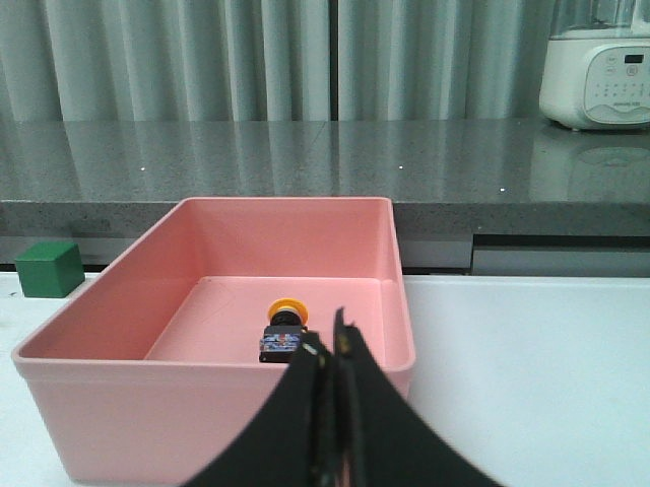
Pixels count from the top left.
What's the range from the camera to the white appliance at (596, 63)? 85.3 centimetres.
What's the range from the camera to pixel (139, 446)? 31.7 centimetres.
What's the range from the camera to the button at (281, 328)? 44.2 centimetres.
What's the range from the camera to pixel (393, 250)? 43.0 centimetres.
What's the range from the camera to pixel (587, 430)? 36.9 centimetres.
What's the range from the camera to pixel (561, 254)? 58.9 centimetres.
